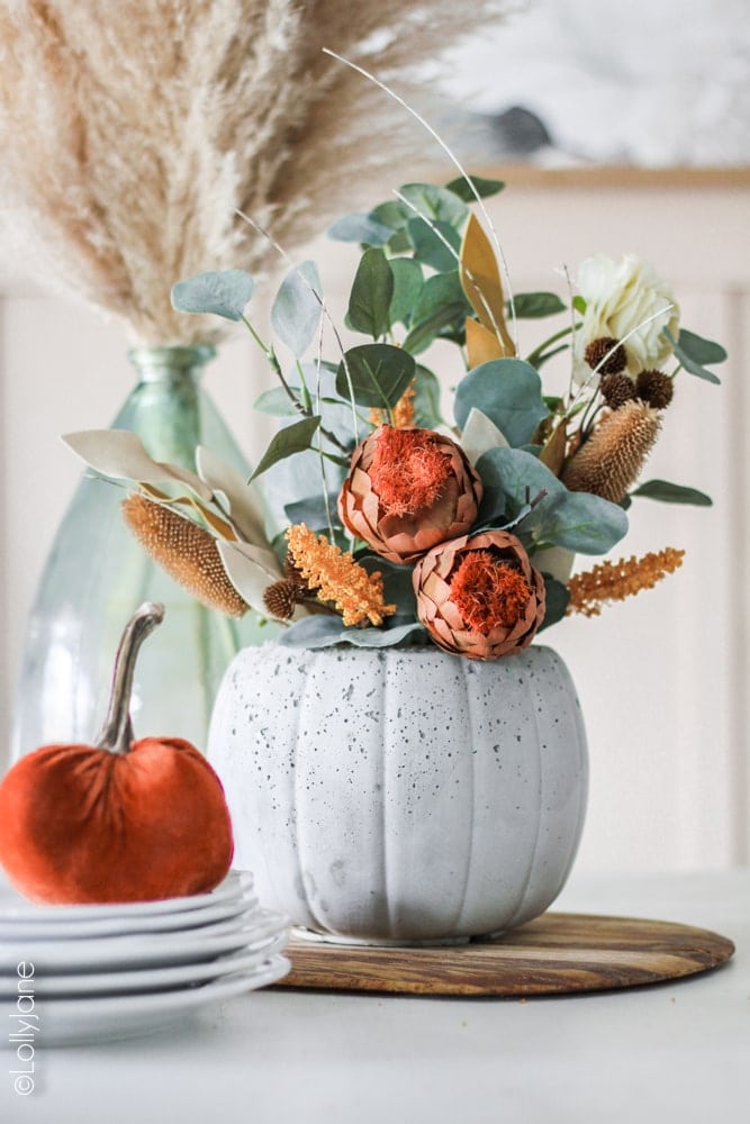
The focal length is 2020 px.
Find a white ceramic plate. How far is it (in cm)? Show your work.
Position in the image: (143, 1007)
Edge pixels: (39, 1032), (287, 971)
Size in the image = √((287 - 39)² + (1032 - 971)²) = 255 px
Real size ≈ 11.2 cm
Depth = focal length × real size / size in the image = 2020 × 11.2 / 255 = 88.7 cm
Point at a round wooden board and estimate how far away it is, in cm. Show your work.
Position in the image: (515, 960)
Edge pixels: (279, 984), (731, 946)
Size in the image = √((731 - 279)² + (984 - 946)²) = 454 px
Real size ≈ 23.6 cm
Depth = focal length × real size / size in the image = 2020 × 23.6 / 454 = 105.0 cm
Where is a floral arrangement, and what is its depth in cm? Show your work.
Position in the image: (412, 464)
Edge pixels: (142, 541), (713, 343)
Size in the image = √((713 - 142)² + (541 - 343)²) = 604 px
Real size ≈ 33.5 cm
Depth = focal length × real size / size in the image = 2020 × 33.5 / 604 = 112.0 cm
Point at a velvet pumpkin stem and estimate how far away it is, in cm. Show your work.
Position in the image: (124, 678)
Edge pixels: (109, 749), (146, 601)
Size in the image = √((146 - 109)² + (749 - 601)²) = 153 px
Real size ≈ 7.3 cm
Depth = focal length × real size / size in the image = 2020 × 7.3 / 153 = 96.4 cm
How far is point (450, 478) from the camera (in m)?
1.036
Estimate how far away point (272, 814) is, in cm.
108.7
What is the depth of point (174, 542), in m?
1.128
